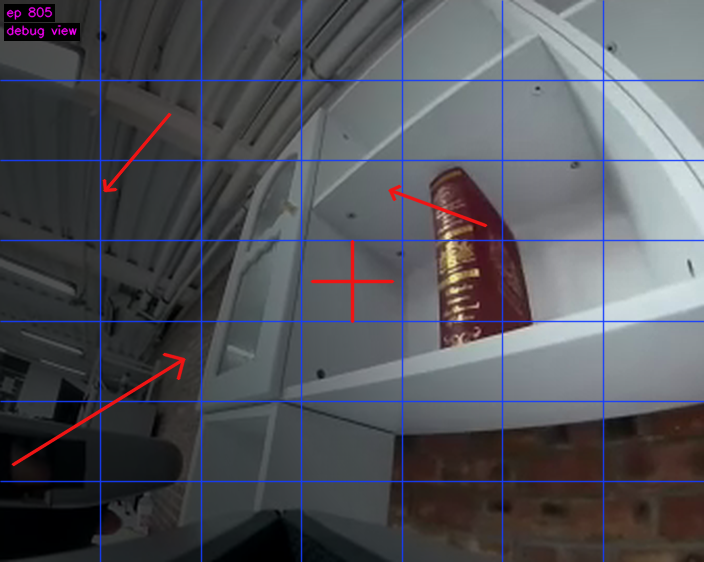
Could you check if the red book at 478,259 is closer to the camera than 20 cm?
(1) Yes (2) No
(2)
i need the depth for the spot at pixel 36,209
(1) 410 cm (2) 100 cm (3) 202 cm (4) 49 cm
(3)
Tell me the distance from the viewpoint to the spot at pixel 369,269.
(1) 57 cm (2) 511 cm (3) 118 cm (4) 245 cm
(1)
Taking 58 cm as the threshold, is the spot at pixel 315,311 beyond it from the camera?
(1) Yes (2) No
(2)
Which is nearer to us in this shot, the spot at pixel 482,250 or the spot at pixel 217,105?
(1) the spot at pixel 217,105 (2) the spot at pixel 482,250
(2)
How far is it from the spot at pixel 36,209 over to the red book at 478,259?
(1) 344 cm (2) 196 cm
(1)
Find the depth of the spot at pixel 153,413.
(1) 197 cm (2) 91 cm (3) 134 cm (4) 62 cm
(1)
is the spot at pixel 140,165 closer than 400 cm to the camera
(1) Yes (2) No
(1)
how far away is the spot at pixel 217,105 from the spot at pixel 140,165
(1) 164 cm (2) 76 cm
(2)
